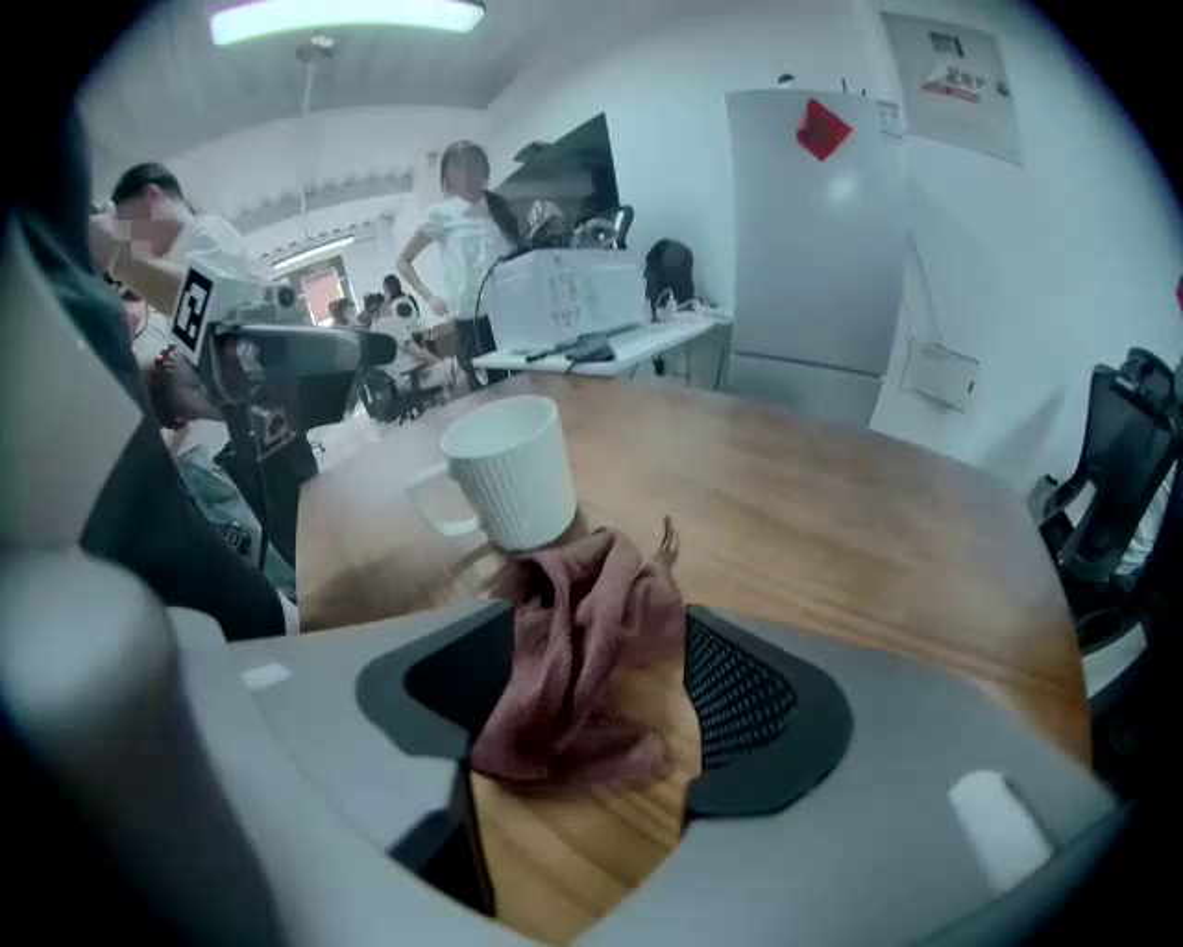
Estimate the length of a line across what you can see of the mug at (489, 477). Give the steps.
Physical size ≈ 12.6 cm
Edges: (474, 409), (506, 552)
Size in the image = √((506 − 474)² + (552 − 409)²) = 147 px
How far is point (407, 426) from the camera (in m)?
0.52
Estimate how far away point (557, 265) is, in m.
0.61
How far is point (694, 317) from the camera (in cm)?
99.9
